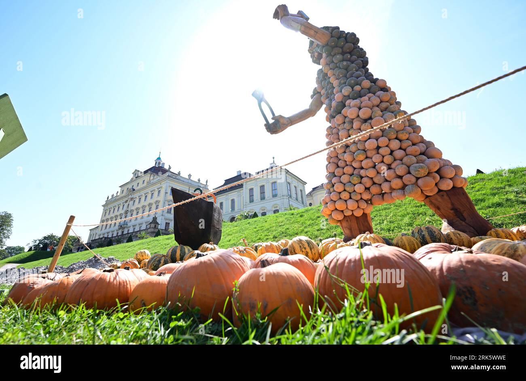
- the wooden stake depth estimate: 2.3 m
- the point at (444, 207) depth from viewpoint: 1.9 m
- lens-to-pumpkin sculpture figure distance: 2.1 m
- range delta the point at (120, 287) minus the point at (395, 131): -0.6 m
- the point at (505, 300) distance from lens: 0.9 m
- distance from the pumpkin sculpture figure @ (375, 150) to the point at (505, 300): 1.4 m
